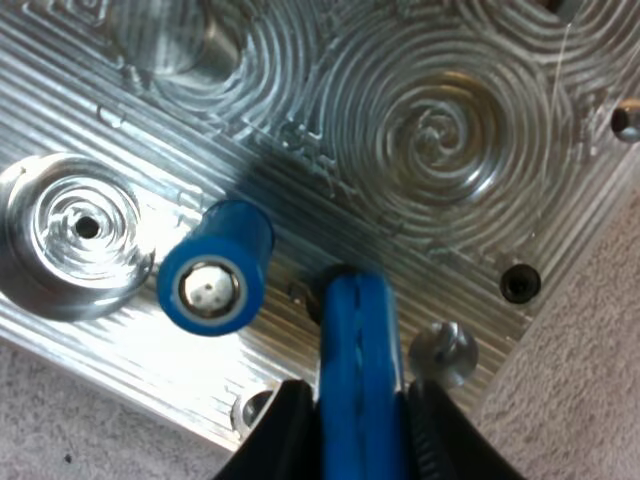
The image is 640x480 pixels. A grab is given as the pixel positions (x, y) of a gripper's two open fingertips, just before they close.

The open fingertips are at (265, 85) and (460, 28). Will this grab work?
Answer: No

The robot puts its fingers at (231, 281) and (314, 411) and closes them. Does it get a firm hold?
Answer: No

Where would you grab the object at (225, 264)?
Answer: [[131, 214], [311, 279]]

